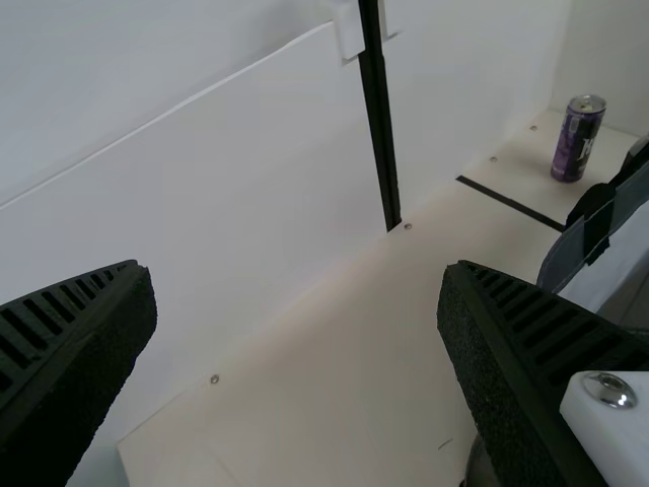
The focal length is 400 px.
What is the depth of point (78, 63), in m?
0.366
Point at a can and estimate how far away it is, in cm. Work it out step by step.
Pixel: (584, 112)
Endpoints: (562, 181), (591, 94)
Size in pixels = √((591 − 562)² + (181 − 94)²) = 92 px
Real size ≈ 16.1 cm
Distance = focal length × real size / size in pixels = 400 × 16.1 / 92 = 70.0 cm
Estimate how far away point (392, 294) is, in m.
0.686
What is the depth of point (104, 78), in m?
0.384
